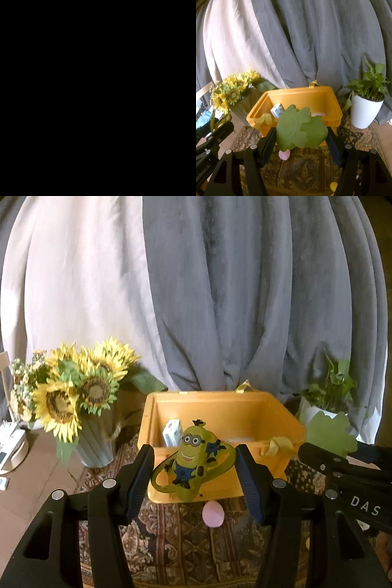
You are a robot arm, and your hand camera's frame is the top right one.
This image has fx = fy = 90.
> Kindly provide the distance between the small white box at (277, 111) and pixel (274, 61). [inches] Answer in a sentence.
The actual distance between the small white box at (277, 111) and pixel (274, 61) is close to 11 in.
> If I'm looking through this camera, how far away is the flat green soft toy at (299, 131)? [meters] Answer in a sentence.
From the viewpoint of this photo, the flat green soft toy at (299, 131) is 0.09 m away.
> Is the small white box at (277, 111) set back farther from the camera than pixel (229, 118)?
yes
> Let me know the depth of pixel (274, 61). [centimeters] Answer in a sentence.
The distance from the camera to pixel (274, 61) is 48 cm.
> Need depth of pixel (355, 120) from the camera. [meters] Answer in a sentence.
Measured from the camera, pixel (355, 120) is 0.31 m away.
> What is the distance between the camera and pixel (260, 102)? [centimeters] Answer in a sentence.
From the viewpoint of this photo, pixel (260, 102) is 35 cm away.
